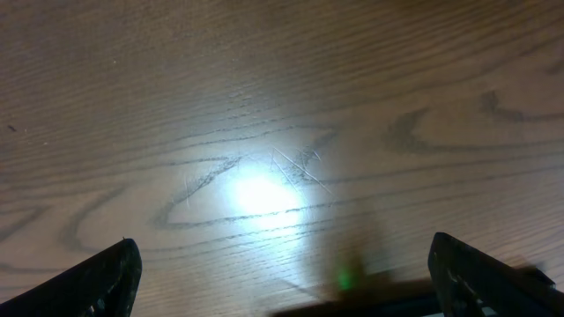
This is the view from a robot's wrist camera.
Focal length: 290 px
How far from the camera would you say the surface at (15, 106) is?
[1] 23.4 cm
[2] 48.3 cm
1

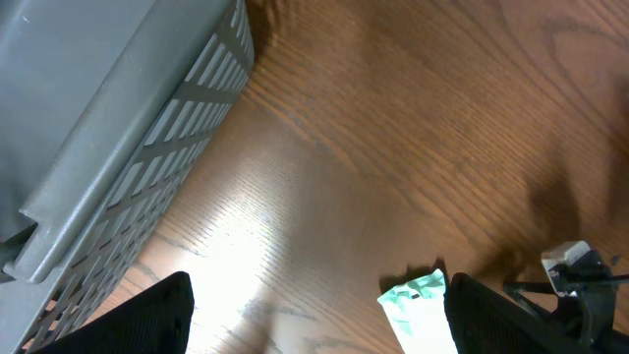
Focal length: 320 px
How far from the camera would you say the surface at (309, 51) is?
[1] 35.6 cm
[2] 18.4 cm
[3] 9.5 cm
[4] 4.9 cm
1

